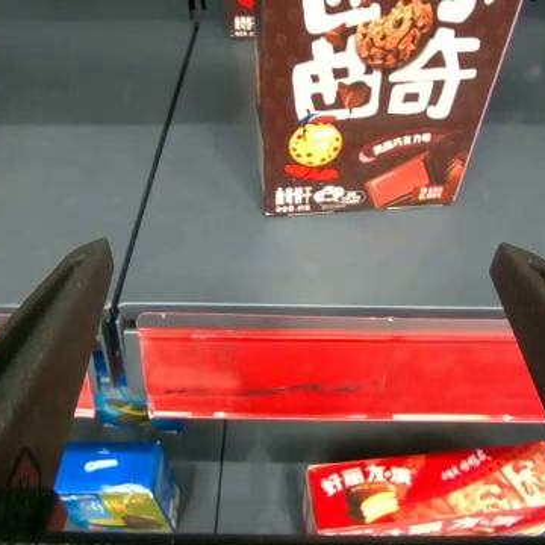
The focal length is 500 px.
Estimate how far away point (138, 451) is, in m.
0.457
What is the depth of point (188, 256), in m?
0.220
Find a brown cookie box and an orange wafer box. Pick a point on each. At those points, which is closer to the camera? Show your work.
Brown cookie box: pixel (379, 67), depth ≈ 18.4 cm
Orange wafer box: pixel (482, 491), depth ≈ 44.6 cm
Depths: 18.4 < 44.6
Closer to the camera: brown cookie box
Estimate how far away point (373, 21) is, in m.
0.173
